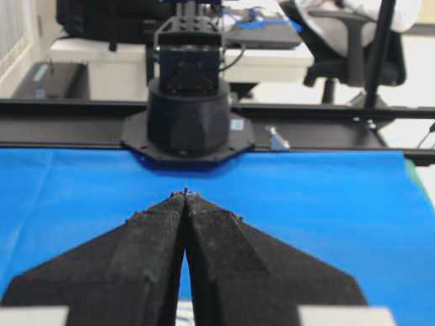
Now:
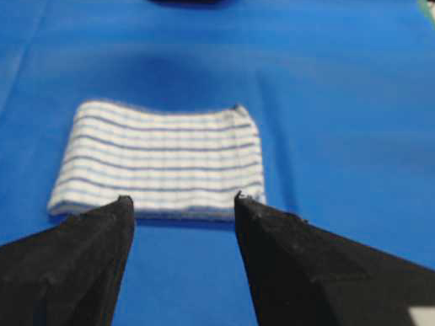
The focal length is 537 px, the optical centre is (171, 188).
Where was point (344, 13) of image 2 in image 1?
[335, 179]
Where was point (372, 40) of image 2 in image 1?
[365, 208]
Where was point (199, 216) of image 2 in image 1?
out of view
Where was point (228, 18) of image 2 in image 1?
[223, 187]
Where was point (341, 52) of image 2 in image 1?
[336, 222]
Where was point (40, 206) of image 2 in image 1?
out of view
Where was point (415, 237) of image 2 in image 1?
out of view
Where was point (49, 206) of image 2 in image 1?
out of view
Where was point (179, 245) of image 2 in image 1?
out of view
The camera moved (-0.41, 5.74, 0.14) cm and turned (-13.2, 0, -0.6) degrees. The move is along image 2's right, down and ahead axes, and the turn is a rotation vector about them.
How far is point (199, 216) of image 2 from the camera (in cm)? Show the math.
Same point in image 1: out of view, so can't triangulate
Estimated depth ≈ 44.3 cm
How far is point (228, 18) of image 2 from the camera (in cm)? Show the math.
Same point in image 1: (223, 187)
Lens distortion: small
Corrected for the turn = (223, 187) rotated by (13.2, 0, 0.6) degrees = (225, 62)
Disparity in y = 62 − 18 = 44 px
Pixels from centre = 62 − 188 = -126 px
Depth = (focal length × move down − pixels from centre × move ahead) ÷ disparity = (537 × 5.74 − (-126) × 0.14) ÷ 44 = (3082.38 − (-17.64)) ÷ 44 = 3100.02 ÷ 44 = 70.5 cm
